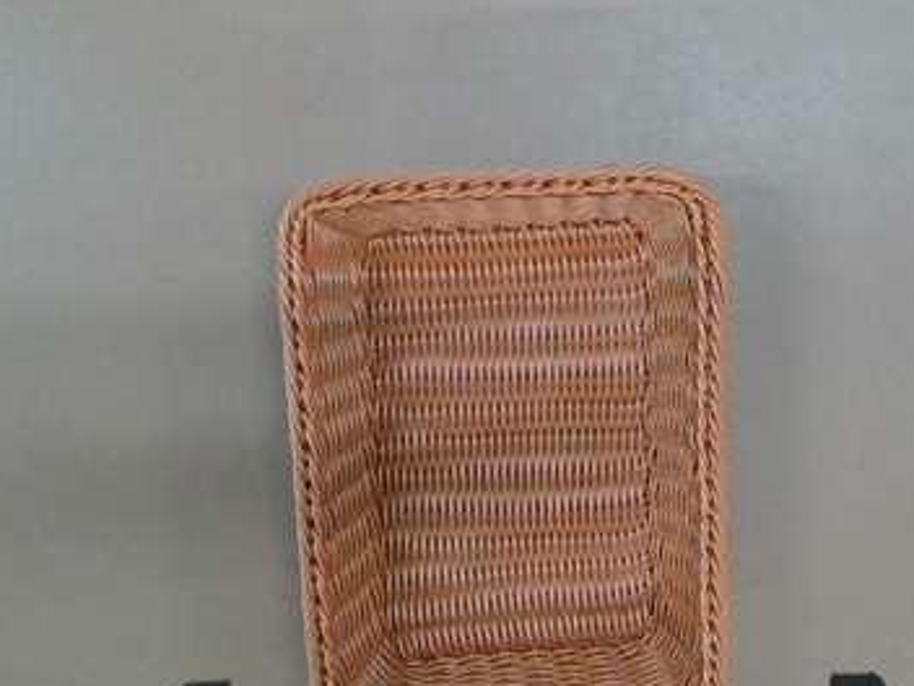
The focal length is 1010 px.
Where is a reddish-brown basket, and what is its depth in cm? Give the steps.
Location: (505, 336)
Edge pixels: (293, 469), (721, 451)
Size in pixels = sqrt((721 - 293)^2 + (469 - 451)^2) = 428 px
Actual size ≈ 24.3 cm
Depth = focal length * actual size / size in pixels = 1010 * 24.3 / 428 = 57.3 cm
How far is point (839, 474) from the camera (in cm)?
63.4
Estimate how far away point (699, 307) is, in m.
0.559
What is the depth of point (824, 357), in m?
0.623
